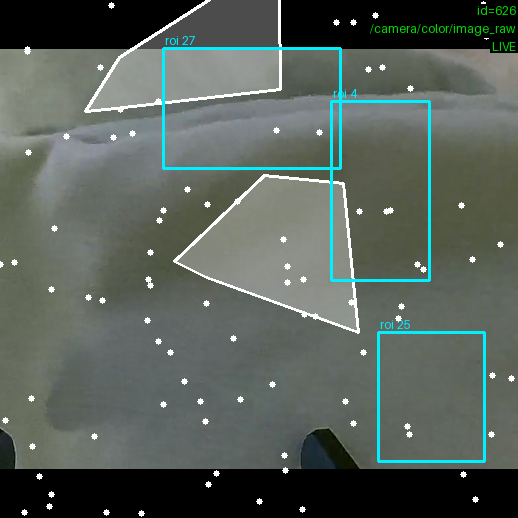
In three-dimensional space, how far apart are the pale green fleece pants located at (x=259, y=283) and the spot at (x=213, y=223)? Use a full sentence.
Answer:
The estimated distance from the spot at (x=213, y=223) to the pale green fleece pants located at (x=259, y=283) is 2.3 cm.
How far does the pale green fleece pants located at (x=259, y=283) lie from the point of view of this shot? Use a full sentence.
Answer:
From where the picture was taken, the pale green fleece pants located at (x=259, y=283) are about 12.4 cm away.
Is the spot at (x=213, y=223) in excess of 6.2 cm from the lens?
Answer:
Yes
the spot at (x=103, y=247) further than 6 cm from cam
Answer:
Yes
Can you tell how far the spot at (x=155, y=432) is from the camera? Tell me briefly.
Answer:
The scene depth at the spot at (x=155, y=432) is 11.4 cm.
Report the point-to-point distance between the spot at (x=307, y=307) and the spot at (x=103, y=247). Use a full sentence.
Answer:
The real-world distance between the spot at (x=307, y=307) and the spot at (x=103, y=247) is approximately 6.6 cm.
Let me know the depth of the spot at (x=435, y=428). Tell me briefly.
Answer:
The scene depth at the spot at (x=435, y=428) is 11.4 cm.
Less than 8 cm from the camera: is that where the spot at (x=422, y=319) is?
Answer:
No
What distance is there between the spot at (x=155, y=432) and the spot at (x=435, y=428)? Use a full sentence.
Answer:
The distance of the spot at (x=155, y=432) from the spot at (x=435, y=428) is about 9.0 cm.
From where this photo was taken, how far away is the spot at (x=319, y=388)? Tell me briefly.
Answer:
The depth of the spot at (x=319, y=388) is 11.7 cm.
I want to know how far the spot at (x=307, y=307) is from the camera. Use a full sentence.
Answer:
The distance from the camera to the spot at (x=307, y=307) is 12.3 cm.
